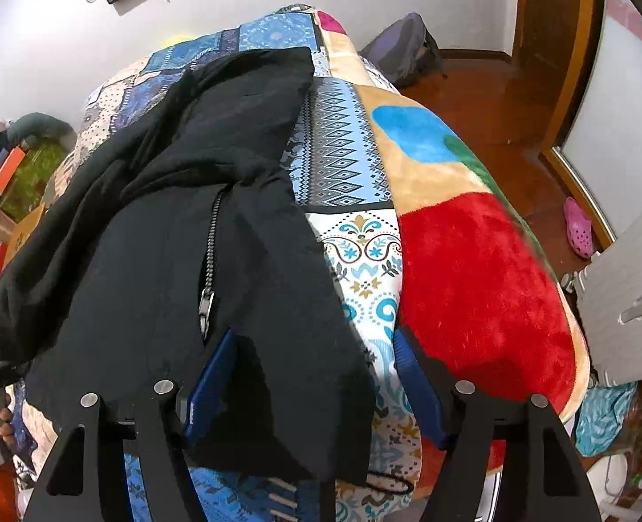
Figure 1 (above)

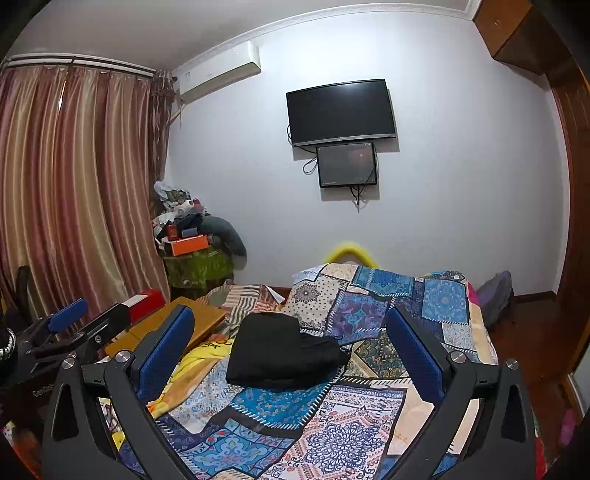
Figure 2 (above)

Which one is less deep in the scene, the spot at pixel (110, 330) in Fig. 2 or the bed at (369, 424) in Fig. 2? The spot at pixel (110, 330) in Fig. 2
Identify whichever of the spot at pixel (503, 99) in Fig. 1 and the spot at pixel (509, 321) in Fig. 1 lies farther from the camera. The spot at pixel (503, 99) in Fig. 1
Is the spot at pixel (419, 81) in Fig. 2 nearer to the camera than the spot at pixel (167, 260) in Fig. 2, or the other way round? The spot at pixel (419, 81) in Fig. 2
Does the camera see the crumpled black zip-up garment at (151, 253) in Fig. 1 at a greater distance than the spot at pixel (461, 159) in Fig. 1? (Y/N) N
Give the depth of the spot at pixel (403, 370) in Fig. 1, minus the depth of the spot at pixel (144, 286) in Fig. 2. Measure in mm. -1403 mm
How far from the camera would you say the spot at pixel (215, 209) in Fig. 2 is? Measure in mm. ~1877 mm
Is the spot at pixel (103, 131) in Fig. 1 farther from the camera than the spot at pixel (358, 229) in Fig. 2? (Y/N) N
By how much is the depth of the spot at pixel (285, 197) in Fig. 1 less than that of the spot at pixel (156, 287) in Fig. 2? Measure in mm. 1411 mm
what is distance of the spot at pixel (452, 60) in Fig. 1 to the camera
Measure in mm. ~1227 mm
